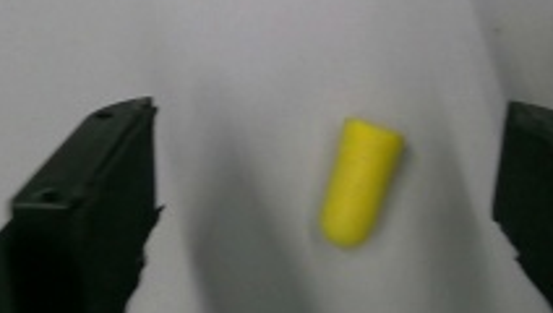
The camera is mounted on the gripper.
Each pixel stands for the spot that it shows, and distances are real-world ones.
How far is it from the spot at pixel column 170, row 269 over to the spot at pixel column 403, row 298? Tell me briefly. Answer: It's about 4.8 centimeters.
Say how far the spot at pixel column 1, row 24 is from the spot at pixel column 541, row 1. Tell me briefly. Answer: Around 12.3 centimeters, point to point.
Along the viewing direction, how far away is the spot at pixel column 283, row 296? Tell me briefly. Answer: Somewhere near 11.9 centimeters.
Can you tell how far the spot at pixel column 170, row 269 is from the camera? Tell me briefly. Answer: It's about 12.1 centimeters away.
What is the Euclidean distance between the spot at pixel column 254, row 269 and the spot at pixel column 460, row 178? Tell me briefly. Answer: roughly 4.7 centimeters
Tell me how far into the scene the spot at pixel column 1, row 24 sits, measured from the camera. Tell me briefly. Answer: Close to 12.8 centimeters.
